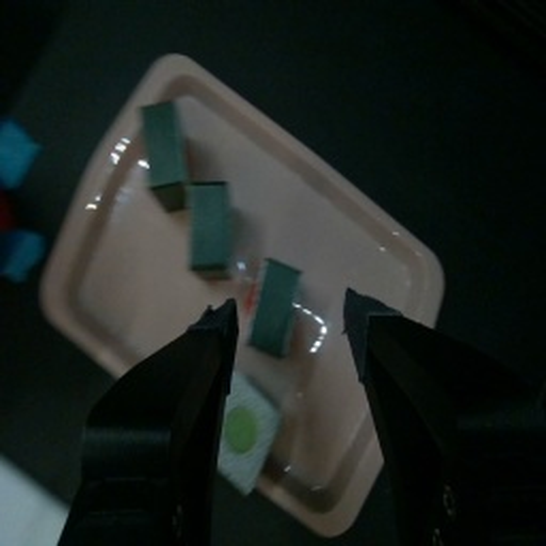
How far is point (50, 282) beyond point (184, 393) as seen from the camera? Tell me briefly.
=> In this image, point (50, 282) is behind point (184, 393) by roughly 14.9 cm.
What's the camera's distance to the pink tray @ (323, 182)? Tell me briefly.
=> The distance between the lens and the pink tray @ (323, 182) is 24.1 cm.
Which one is more distant from the lens: point (389, 506) or point (84, 463)? Tell me briefly.
=> Given point (389, 506) and point (84, 463), the farther one from the lens is point (389, 506).
What's the length of the vector from the pink tray @ (323, 182) to point (184, 393)? Tell me briefly.
=> The distance separating the pink tray @ (323, 182) and point (184, 393) is roughly 18.6 cm.
From the camera, how far is point (444, 173)? Tell me briefly.
=> Looking through the camera, point (444, 173) is about 24.7 cm away.
